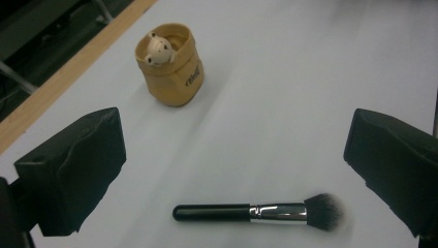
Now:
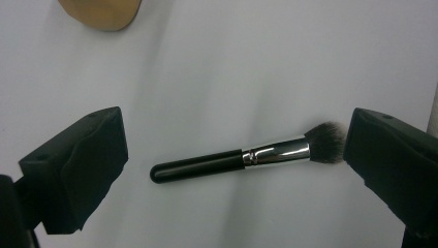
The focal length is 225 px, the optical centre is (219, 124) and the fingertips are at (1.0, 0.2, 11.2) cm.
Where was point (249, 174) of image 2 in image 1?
[255, 227]
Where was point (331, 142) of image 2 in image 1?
[324, 208]
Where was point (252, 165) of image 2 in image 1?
[257, 219]
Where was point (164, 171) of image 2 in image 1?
[184, 210]
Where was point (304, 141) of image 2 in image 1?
[303, 206]
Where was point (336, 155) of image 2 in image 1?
[330, 221]
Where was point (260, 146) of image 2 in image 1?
[266, 203]
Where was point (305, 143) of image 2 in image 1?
[303, 208]
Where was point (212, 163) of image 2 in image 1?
[224, 211]
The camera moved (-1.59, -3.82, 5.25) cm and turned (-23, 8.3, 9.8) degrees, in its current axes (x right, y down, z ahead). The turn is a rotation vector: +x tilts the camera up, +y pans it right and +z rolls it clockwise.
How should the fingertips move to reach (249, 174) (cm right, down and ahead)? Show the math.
Same point in image 1: (255, 227)
Lens distortion: small
With the camera's turn undone = (255, 227) rotated by (23, -8.3, -9.8) degrees = (228, 126)
Disparity in y = 126 - 174 = -48 px
Pixels from centre = 126 - 124 = 2 px
Depth = (focal length · move down - pixels from centre · move ahead) / disparity = (225 · (-3.82) - 2 · 5.25) / (-48) = (-859.5 - 10.5) / (-48) = -870 / (-48) = 18.1 cm
Right of the camera = (x - centre x) · depth / focal length = (249 - 219) · 18.1 / 225 = 2.4 cm
Down from the camera = (y - centre y) · depth / focal length = (174 - 124) · 18.1 / 225 = 4.0 cm
Offset = (right, down, depth) - fingertips = (2.4, 4.0, 18.1) - (1.0, 0.2, 11.2) = (1.4, 3.8, 6.9) cm
Would the fingertips close on that exact spot? no
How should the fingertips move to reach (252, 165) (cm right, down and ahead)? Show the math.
Same point in image 1: (257, 219)
Lens distortion: small
With the camera's turn undone = (257, 219) rotated by (23, -8.3, -9.8) degrees = (229, 119)
Disparity in y = 119 - 165 = -46 px
Pixels from centre = 119 - 124 = -5 px
Depth = (focal length · move down - pixels from centre · move ahead) / disparity = (225 · (-3.82) - (-5) · 5.25) / (-46) = (-859.5 - (-26.25)) / (-46) = -833.25 / (-46) = 18.1 cm
Right of the camera = (x - centre x) · depth / focal length = (252 - 219) · 18.1 / 225 = 2.7 cm
Down from the camera = (y - centre y) · depth / focal length = (165 - 124) · 18.1 / 225 = 3.3 cm
Offset = (right, down, depth) - fingertips = (2.7, 3.3, 18.1) - (1.0, 0.2, 11.2) = (1.7, 3.1, 6.9) cm
Would the fingertips close on that exact spot? no
